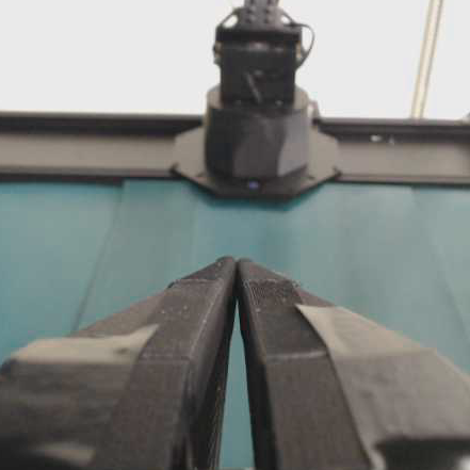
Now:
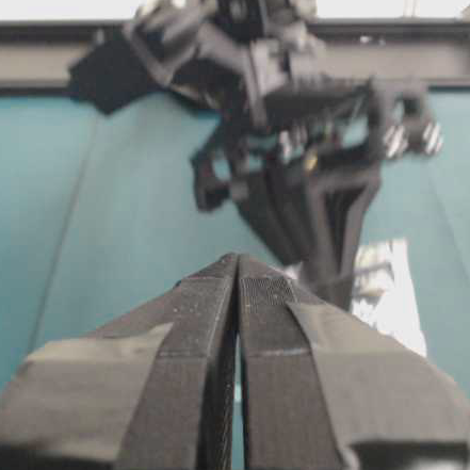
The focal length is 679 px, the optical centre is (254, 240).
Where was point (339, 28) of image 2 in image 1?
[351, 127]
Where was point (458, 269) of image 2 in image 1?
[469, 358]
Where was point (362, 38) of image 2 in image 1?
[373, 138]
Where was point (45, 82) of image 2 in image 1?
[69, 170]
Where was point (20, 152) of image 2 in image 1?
[43, 235]
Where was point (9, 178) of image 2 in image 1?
[30, 259]
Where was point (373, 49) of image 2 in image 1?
[383, 148]
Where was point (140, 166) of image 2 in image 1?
[157, 251]
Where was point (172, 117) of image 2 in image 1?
[189, 206]
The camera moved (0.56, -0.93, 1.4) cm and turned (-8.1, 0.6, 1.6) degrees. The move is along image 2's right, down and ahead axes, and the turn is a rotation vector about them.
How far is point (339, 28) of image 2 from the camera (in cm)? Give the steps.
Same point in image 1: (351, 127)
Lens distortion: small
With the camera's turn undone = (351, 127) rotated by (8.1, -0.6, -1.6) degrees = (342, 23)
Disparity in y = 23 - 28 = -5 px, too small to triangulate
Depth ≈ 84.8 cm
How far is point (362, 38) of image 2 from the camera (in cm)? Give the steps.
Same point in image 1: (373, 138)
Lens distortion: small
With the camera's turn undone = (373, 138) rotated by (8.1, -0.6, -1.6) degrees = (365, 34)
Disparity in y = 34 - 38 = -4 px, too small to triangulate
Depth ≈ 83.4 cm
